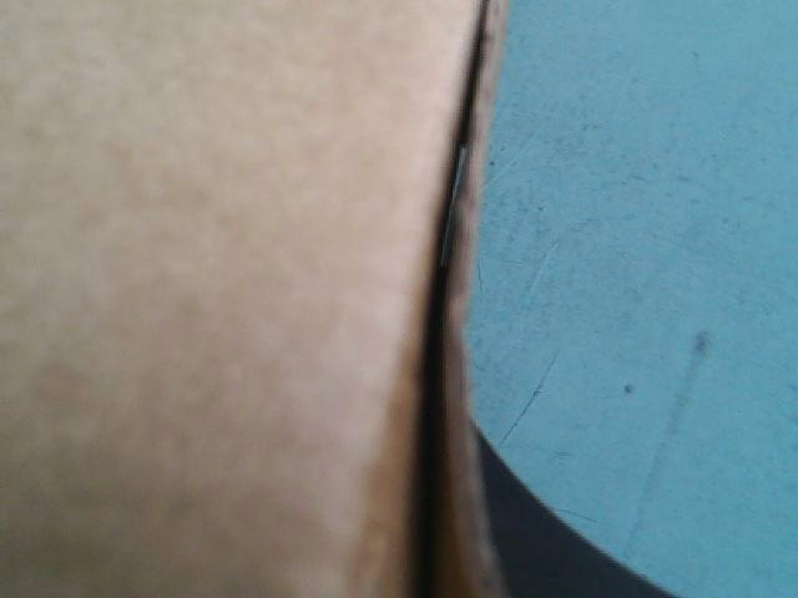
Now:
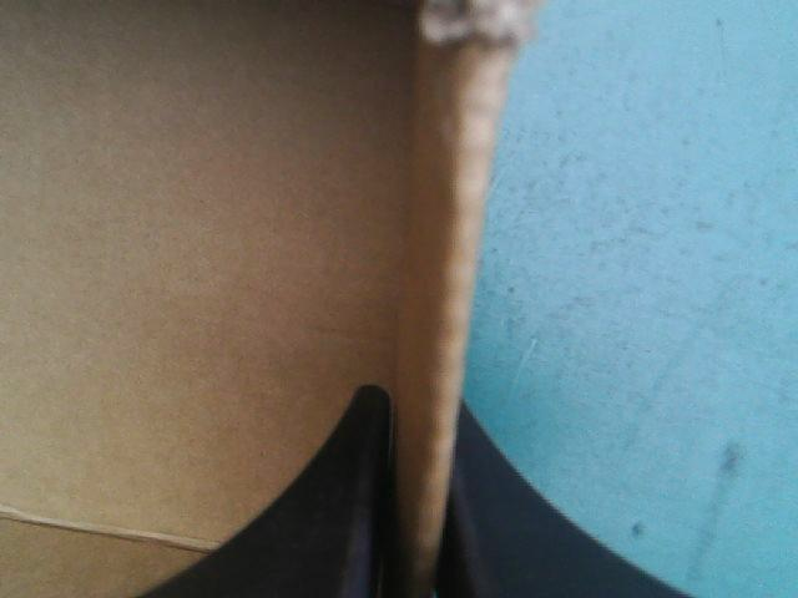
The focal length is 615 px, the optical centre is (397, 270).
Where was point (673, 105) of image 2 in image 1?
[663, 100]
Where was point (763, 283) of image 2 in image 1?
[726, 221]
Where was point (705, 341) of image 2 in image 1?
[682, 257]
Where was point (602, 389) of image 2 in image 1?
[605, 283]
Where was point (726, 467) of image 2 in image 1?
[697, 349]
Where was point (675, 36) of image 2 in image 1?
[664, 58]
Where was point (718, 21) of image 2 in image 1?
[694, 52]
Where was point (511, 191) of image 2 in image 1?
[546, 143]
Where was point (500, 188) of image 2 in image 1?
[538, 140]
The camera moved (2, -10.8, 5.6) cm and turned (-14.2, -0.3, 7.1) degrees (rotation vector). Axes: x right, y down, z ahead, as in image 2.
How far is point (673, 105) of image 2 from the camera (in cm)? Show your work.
Same point in image 1: (663, 100)
Lens distortion: small
With the camera's turn undone = (663, 100) rotated by (14.2, 0.3, -7.1) degrees = (662, -118)
Parallax in y = -118 − 105 = -223 px
Pixels from centre = -118 − 270 = -388 px
Depth = (focal length × move down − pixels from centre × move ahead) / parallax = (615 × (-10.8) − (-388) × 5.6) / (-223) = (-6642 − (-2172.8)) / (-223) = -4469.2 / (-223) = 20.0 cm
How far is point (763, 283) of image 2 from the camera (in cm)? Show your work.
Same point in image 1: (726, 221)
Lens distortion: small
With the camera's turn undone = (726, 221) rotated by (14.2, 0.3, -7.1) degrees = (732, 17)
Parallax in y = 17 − 283 = -266 px
Pixels from centre = 17 − 270 = -253 px
Depth = (focal length × move down − pixels from centre × move ahead) / parallax = (615 × (-10.8) − (-253) × 5.6) / (-266) = (-6642 − (-1416.8)) / (-266) = -5225.2 / (-266) = 19.6 cm
